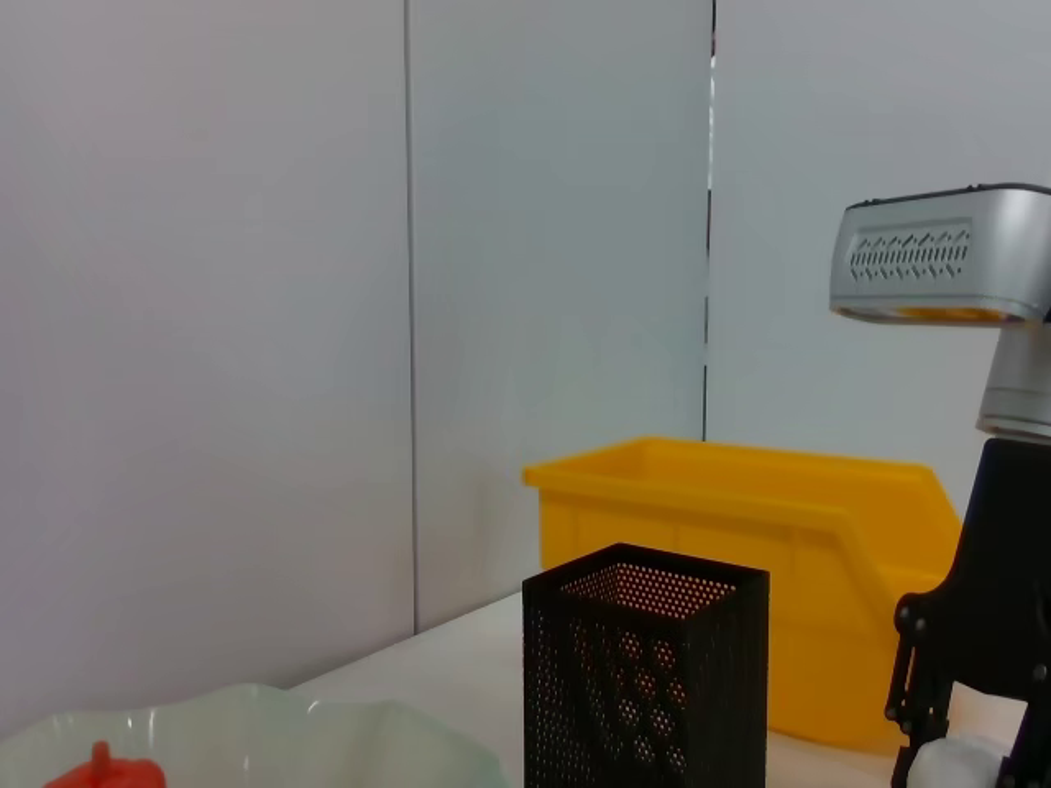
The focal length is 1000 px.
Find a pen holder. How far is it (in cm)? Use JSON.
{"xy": [644, 680], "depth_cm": 35.6}
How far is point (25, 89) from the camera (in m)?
0.409
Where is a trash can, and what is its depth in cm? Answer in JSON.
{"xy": [772, 544], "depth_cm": 48.0}
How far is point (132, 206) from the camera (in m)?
0.452
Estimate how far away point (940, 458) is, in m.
0.856
